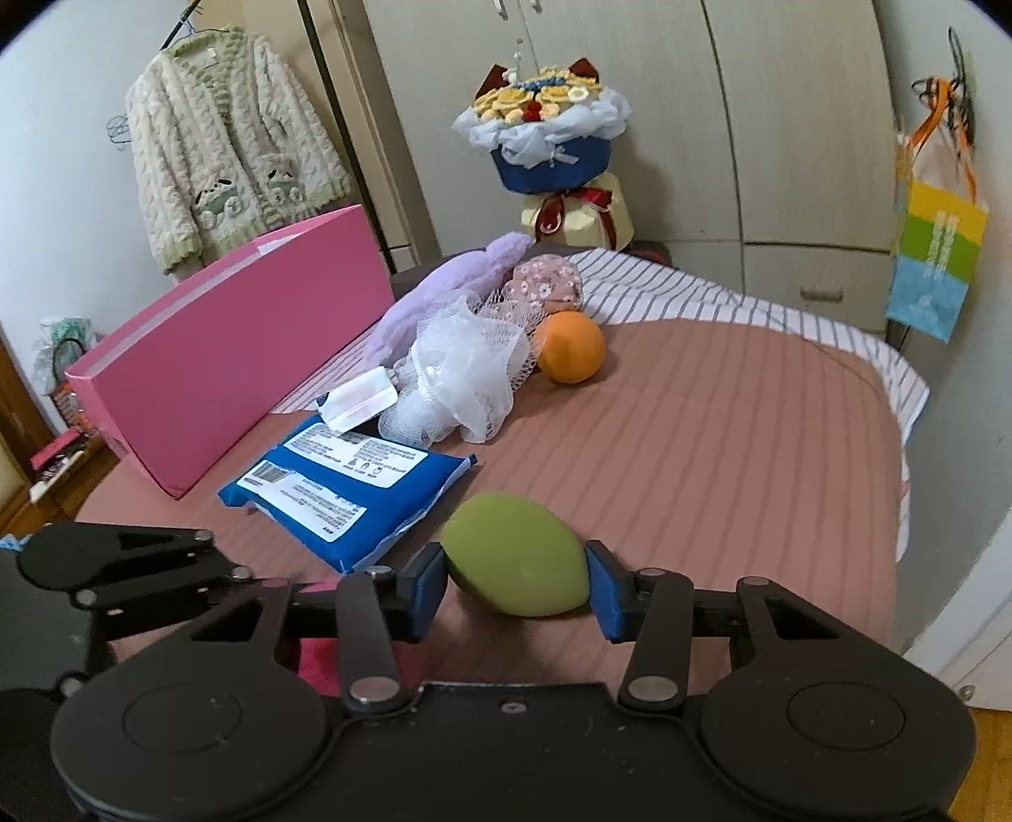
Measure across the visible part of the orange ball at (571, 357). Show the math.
Physical size ≈ 4.0 cm
Edge pixels: (567, 311), (574, 383)
Size in the image = √((574 − 567)² + (383 − 311)²) = 72 px
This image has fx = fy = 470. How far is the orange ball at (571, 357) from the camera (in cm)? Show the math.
Depth = focal length × physical size ÷ size in the image = 470 × 4.0 ÷ 72 = 26.1 cm
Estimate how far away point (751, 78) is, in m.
0.575
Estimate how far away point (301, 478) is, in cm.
22.4
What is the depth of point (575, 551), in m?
0.135
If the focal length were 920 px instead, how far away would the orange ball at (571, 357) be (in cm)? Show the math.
Depth = focal length × physical size ÷ size in the image = 920 × 4.0 ÷ 72 = 51.1 cm
